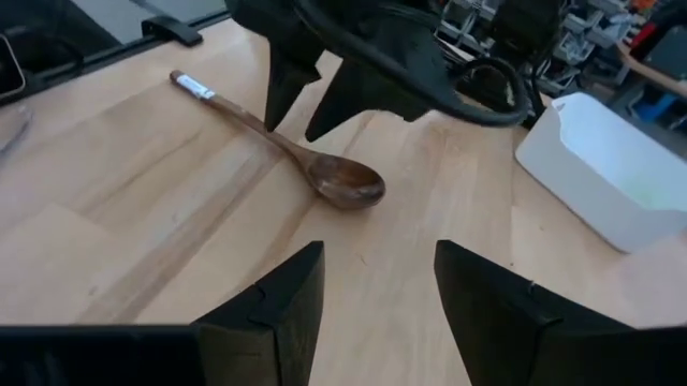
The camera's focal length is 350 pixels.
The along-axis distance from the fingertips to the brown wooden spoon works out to 7 inches.
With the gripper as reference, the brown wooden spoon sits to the left.
